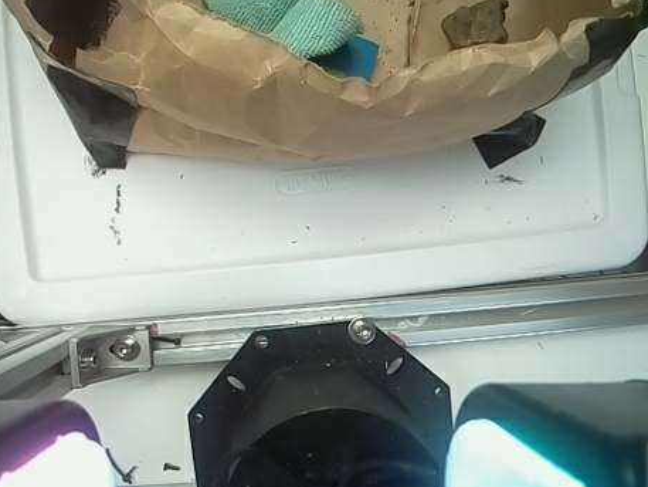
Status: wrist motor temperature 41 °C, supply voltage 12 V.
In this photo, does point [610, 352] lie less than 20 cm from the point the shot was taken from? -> no
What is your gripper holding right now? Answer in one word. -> Nothing
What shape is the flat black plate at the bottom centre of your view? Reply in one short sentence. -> It is angular with cut corners, like part of an octagon.
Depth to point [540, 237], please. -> 30.5 cm
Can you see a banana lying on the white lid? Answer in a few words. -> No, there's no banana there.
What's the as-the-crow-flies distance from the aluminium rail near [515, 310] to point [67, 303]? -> 28.3 cm
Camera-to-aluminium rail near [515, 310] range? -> 30.1 cm
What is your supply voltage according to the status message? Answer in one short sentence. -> My supply voltage is 12 V.
